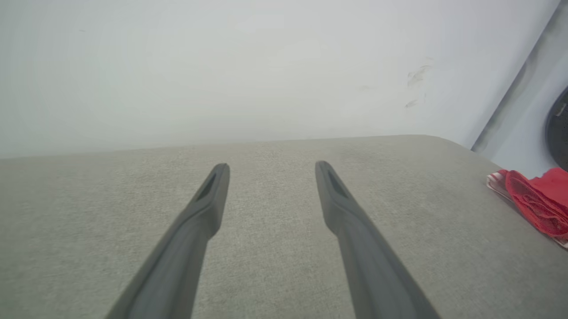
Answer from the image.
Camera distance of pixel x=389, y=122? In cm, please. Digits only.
73.0
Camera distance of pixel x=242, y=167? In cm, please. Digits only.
32.1
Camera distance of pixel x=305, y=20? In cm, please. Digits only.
48.5
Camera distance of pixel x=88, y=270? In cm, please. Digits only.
17.3
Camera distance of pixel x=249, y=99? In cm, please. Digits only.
53.6
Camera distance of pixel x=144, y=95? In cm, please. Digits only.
45.9
